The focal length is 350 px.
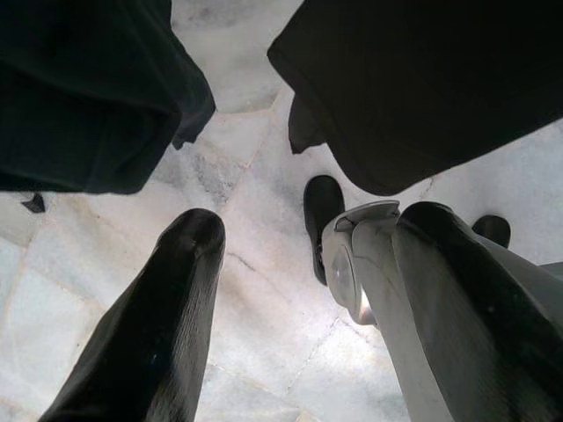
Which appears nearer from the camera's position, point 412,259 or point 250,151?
point 412,259

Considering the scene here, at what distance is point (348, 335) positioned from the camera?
0.625 meters

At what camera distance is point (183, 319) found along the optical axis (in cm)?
6.2

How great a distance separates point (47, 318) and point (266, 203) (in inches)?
17.38

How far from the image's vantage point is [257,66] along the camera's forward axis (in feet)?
1.862

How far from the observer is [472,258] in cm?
7.1

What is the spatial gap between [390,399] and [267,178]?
461mm

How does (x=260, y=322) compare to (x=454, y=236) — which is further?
(x=260, y=322)

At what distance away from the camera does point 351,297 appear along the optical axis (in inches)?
11.88

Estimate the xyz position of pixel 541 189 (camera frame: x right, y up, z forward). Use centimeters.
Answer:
(44.6, 4.2, 59.5)

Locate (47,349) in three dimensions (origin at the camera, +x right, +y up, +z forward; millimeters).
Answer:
(-421, -245, 631)

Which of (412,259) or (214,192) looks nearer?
(412,259)

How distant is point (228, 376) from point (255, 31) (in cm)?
59.8

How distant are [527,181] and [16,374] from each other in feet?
3.173

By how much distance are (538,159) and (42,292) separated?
887 millimetres

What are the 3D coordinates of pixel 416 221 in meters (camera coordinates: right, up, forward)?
(0.035, -0.002, 0.092)

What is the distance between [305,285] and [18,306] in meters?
0.510

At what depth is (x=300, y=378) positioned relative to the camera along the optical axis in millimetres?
637

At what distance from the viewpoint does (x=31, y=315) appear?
62.2cm

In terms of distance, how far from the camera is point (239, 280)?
0.617 m

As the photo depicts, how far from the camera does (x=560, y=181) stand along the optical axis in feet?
1.942
